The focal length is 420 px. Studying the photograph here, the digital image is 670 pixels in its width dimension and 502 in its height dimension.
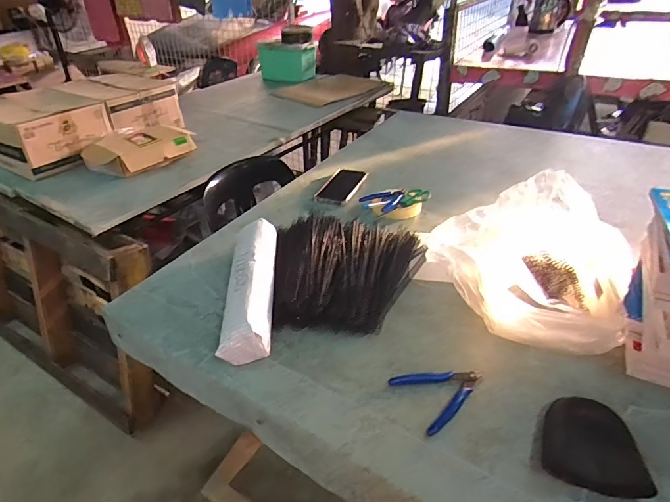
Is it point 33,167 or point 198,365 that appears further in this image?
point 33,167

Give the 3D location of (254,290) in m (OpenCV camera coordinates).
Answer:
(-0.123, 0.061, 0.631)

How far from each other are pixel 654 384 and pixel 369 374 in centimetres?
37.9

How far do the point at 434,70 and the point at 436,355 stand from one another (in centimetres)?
212.3

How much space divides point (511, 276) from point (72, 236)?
121.5 cm

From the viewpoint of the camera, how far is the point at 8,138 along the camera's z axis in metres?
1.34

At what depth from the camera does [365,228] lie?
82.8cm

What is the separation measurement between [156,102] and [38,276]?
0.83 m

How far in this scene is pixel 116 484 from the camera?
1.24 metres

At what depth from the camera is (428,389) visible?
56.2 centimetres

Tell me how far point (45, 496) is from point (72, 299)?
660 mm

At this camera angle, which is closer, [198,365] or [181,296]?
[198,365]

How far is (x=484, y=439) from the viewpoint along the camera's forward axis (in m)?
0.51

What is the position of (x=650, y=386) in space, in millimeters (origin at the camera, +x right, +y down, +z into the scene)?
(422, 182, 588)

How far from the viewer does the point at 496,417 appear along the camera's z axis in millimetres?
541

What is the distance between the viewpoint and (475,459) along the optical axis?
49.3 cm

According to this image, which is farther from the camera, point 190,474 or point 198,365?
point 190,474

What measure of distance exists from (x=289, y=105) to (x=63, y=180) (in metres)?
1.18

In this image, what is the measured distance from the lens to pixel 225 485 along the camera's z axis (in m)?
1.04

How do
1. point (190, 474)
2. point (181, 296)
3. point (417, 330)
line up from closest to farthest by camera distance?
point (417, 330), point (181, 296), point (190, 474)

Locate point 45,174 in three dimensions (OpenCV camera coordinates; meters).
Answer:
(-0.994, -0.262, 1.369)

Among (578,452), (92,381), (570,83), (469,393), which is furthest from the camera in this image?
(570,83)

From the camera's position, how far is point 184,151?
1.50 m
